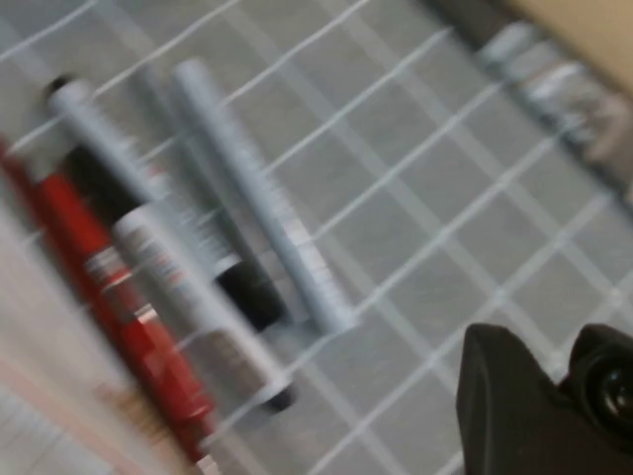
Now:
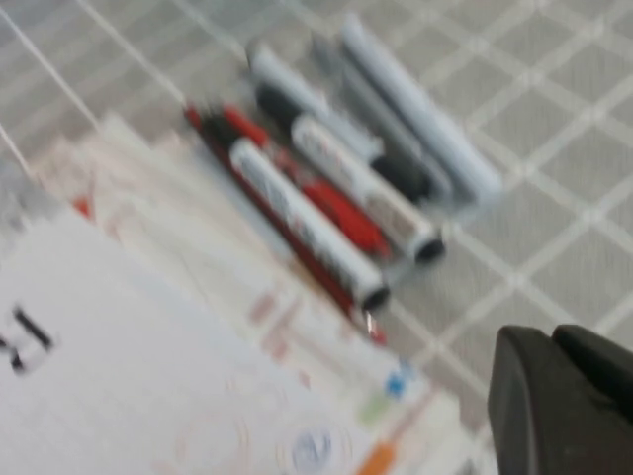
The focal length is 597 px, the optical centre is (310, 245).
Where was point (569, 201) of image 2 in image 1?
[414, 338]
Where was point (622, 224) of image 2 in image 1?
[458, 368]
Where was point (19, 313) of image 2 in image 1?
out of view
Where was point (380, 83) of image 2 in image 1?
[230, 165]
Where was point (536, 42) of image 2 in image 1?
[400, 133]
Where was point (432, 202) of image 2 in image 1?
[282, 329]
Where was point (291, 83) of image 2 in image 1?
[118, 152]
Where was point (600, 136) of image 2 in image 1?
[449, 263]
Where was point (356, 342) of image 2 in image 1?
out of view
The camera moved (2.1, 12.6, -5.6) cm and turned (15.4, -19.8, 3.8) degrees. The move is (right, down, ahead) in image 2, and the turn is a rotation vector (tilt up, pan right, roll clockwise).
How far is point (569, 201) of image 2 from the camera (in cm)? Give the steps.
Match in image 1: (414, 338)
Lens distortion: small
Without the rotation = (414, 338) rotated by (-15.4, 19.8, -3.8) degrees = (687, 526)
Disparity in y = 526 − 201 = 325 px
Pixels from centre = 526 − 245 = 281 px
Depth = (focal length × move down − pixels from centre × move ahead) / disparity = (597 × 12.6 − 281 × (-5.6)) / 325 = (7522.2 − (-1573.6)) / 325 = 9095.8 / 325 = 28.0 cm
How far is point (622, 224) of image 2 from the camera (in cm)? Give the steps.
Match in image 1: (458, 368)
Lens distortion: small
Without the rotation = (458, 368) rotated by (-15.4, 19.8, -3.8) degrees = (760, 571)
Disparity in y = 571 − 224 = 347 px
Pixels from centre = 571 − 245 = 326 px
Depth = (focal length × move down − pixels from centre × move ahead) / disparity = (597 × 12.6 − 326 × (-5.6)) / 347 = (7522.2 − (-1825.6)) / 347 = 9347.8 / 347 = 26.9 cm
